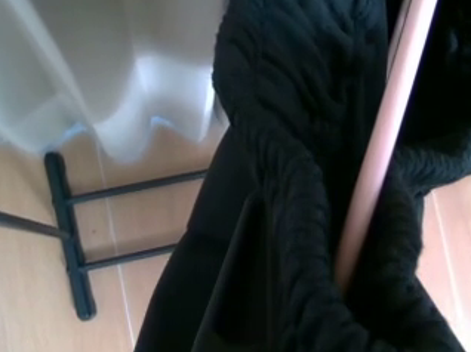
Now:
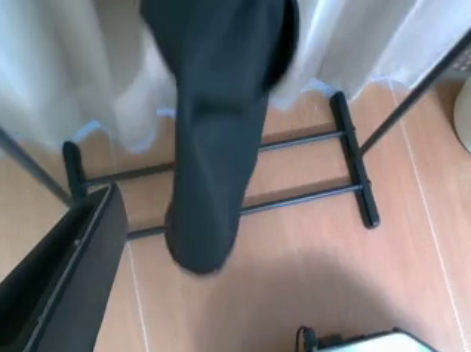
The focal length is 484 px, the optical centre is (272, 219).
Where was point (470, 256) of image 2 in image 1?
out of view
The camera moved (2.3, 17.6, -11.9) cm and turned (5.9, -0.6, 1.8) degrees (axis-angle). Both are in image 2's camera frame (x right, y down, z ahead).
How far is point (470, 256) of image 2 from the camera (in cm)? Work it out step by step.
In image 1: out of view, so can't triangulate
Depth ~ 140.0 cm
